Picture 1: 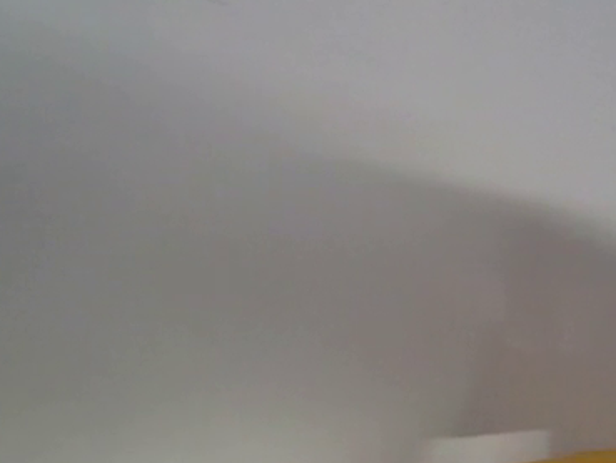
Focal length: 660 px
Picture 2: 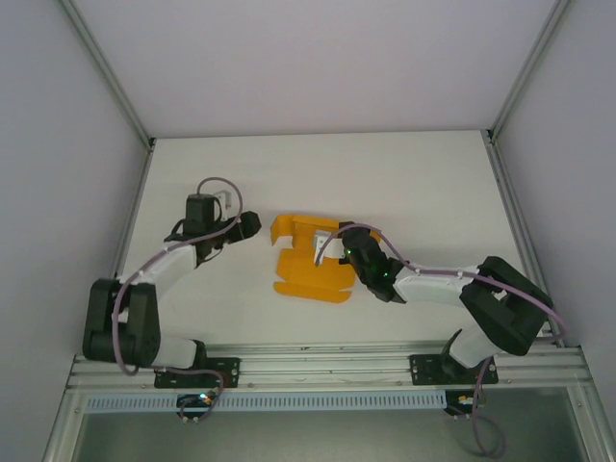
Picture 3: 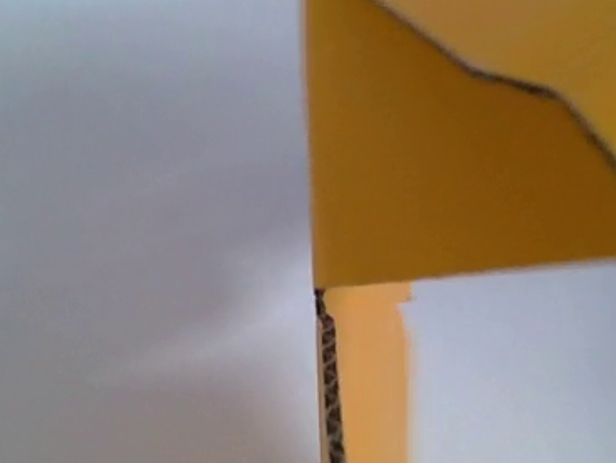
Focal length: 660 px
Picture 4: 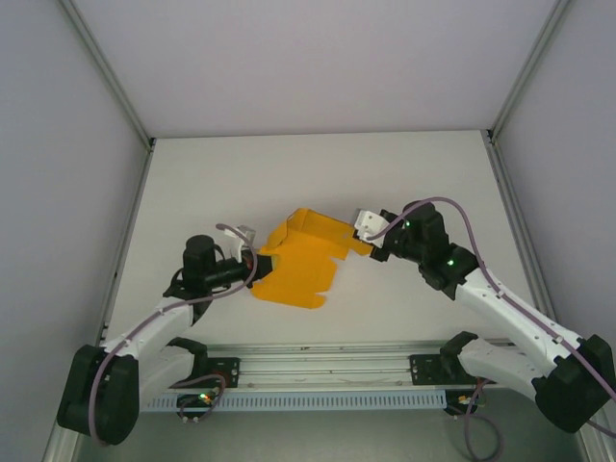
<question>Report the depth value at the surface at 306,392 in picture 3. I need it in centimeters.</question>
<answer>Roughly 29.1 cm</answer>
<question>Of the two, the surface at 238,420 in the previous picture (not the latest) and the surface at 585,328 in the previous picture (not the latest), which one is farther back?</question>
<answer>The surface at 585,328 in the previous picture (not the latest)</answer>
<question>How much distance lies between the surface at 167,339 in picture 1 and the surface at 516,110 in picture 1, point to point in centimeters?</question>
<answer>Roughly 16.4 cm</answer>
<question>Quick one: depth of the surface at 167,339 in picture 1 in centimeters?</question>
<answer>Roughly 16.9 cm</answer>
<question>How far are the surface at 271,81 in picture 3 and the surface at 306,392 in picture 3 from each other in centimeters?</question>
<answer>Roughly 24.5 cm</answer>
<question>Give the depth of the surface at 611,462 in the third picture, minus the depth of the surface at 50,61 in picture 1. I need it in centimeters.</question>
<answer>21.8 cm</answer>
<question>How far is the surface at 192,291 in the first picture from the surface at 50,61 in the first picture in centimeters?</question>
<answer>Roughly 7.0 cm</answer>
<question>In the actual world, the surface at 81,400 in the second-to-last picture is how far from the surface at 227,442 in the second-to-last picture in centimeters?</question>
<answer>Roughly 5.8 cm</answer>
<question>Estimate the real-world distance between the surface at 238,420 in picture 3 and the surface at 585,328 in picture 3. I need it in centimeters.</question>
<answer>Roughly 33.1 cm</answer>
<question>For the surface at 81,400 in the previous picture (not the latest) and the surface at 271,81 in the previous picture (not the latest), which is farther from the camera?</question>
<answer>The surface at 271,81 in the previous picture (not the latest)</answer>
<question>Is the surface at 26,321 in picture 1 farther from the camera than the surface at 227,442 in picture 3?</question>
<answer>No</answer>
